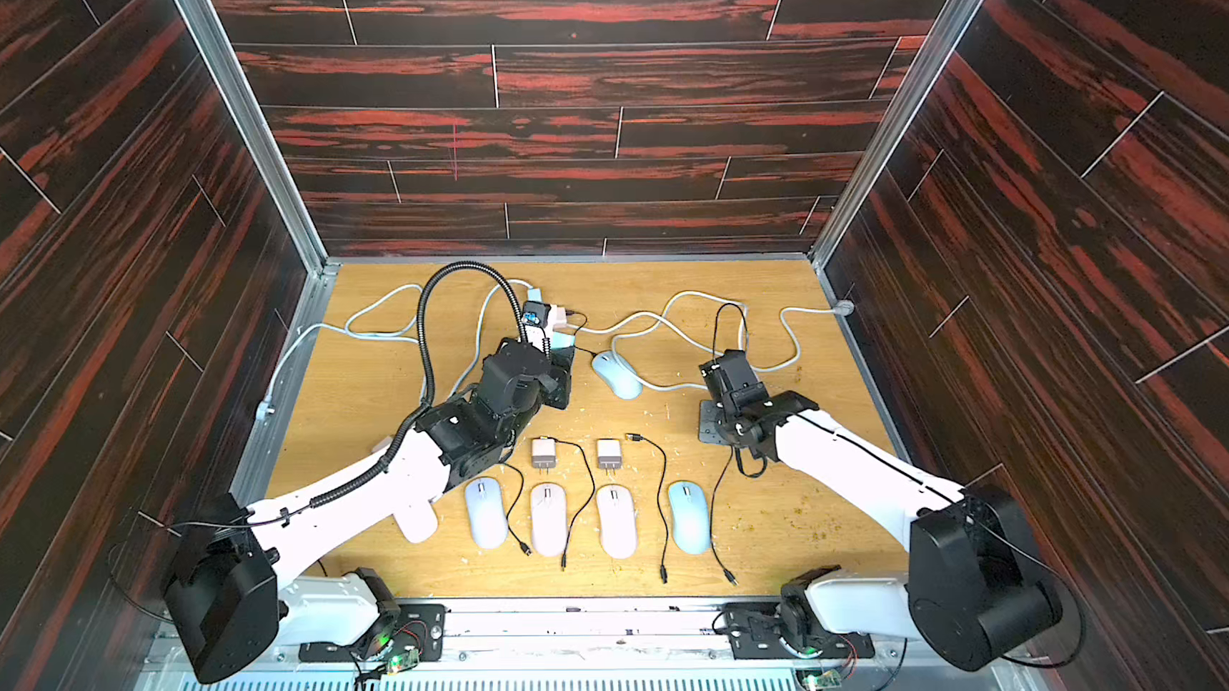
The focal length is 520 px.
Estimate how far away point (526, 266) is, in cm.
122.1
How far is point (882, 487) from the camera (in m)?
0.488
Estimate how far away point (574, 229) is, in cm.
119.2
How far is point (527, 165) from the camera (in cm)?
104.4
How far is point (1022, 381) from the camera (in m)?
0.727
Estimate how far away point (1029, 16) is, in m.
0.726
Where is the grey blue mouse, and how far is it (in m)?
(691, 526), 0.834 m
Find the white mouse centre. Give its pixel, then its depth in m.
(484, 496), 0.848 m
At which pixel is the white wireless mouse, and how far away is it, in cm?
(417, 521), 84.3 cm
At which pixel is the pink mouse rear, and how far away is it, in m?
(616, 511), 0.843 m
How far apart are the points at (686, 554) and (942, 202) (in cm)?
71.6
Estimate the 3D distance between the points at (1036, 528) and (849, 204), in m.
0.659
